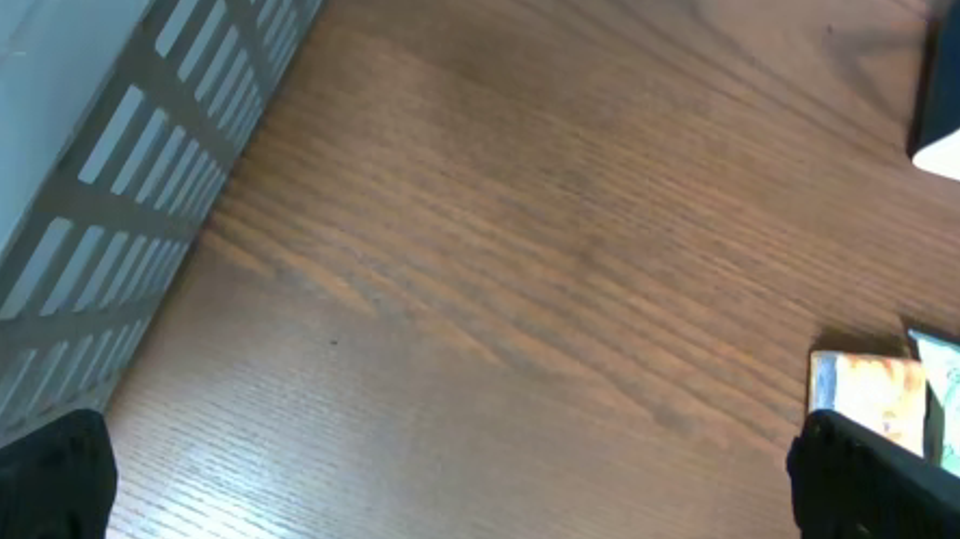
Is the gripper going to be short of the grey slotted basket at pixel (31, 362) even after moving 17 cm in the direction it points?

No.

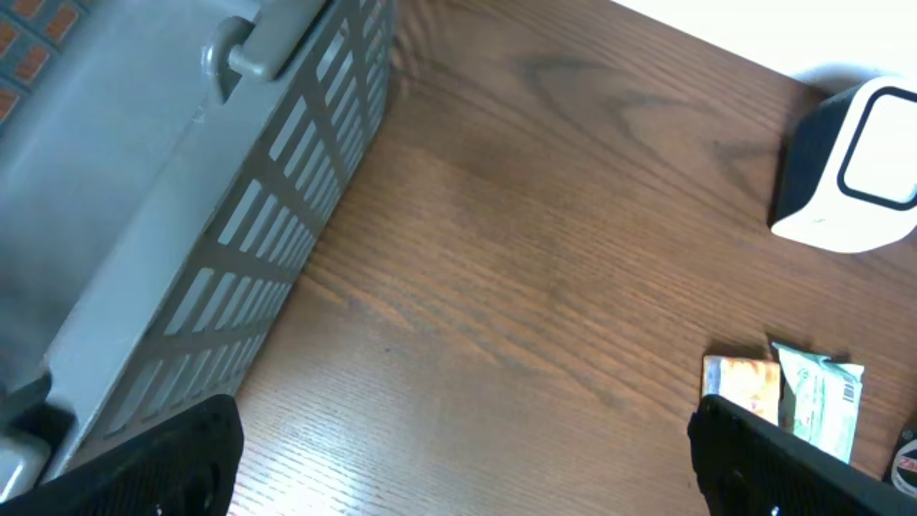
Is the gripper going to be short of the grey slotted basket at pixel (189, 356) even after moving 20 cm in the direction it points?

No.

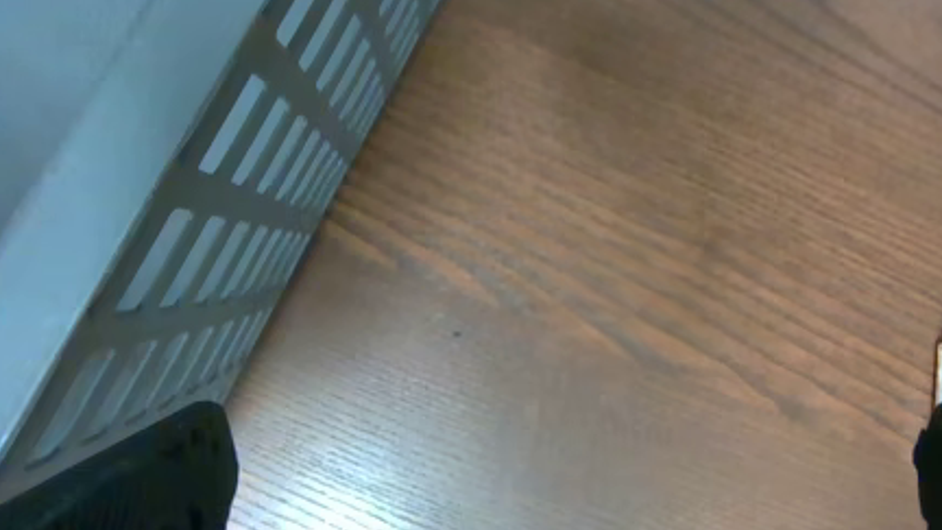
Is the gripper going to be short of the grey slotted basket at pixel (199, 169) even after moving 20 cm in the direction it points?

No.

